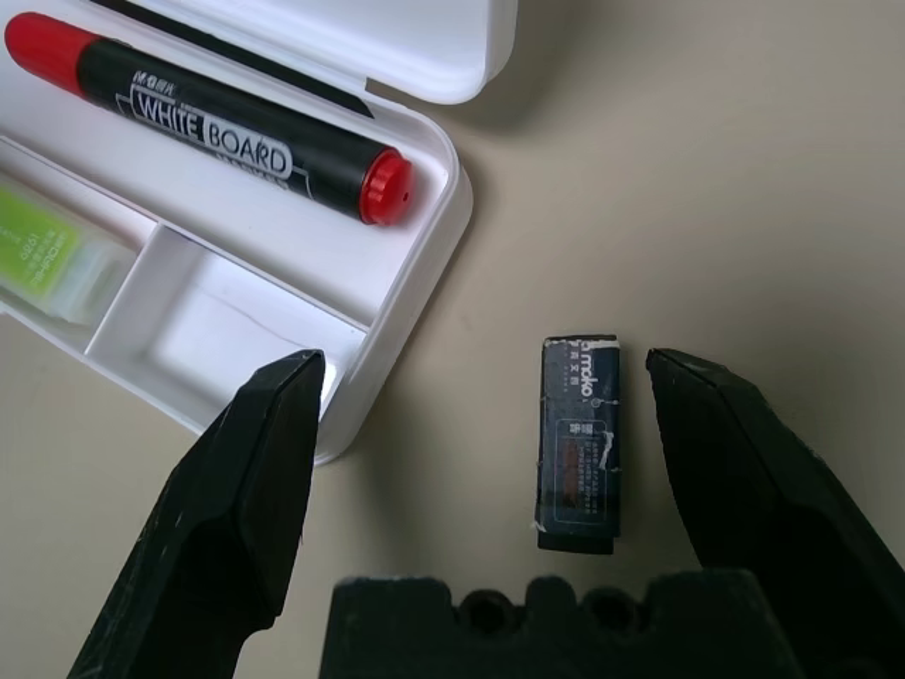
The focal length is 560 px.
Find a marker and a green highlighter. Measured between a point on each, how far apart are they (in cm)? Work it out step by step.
Marker: at (349, 173), depth ≈ 12.2 cm
Green highlighter: at (61, 262), depth ≈ 13.6 cm
Gap across the image ≈ 7.6 cm
Depth gap = 13.6 - 12.2 = 1.4 cm
Distance = √(gap across the image² + depth gap²) = √(7.6² + 1.4²) = 7.7 cm
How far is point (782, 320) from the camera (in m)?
0.119
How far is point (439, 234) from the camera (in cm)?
12.2
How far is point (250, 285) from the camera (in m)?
0.137
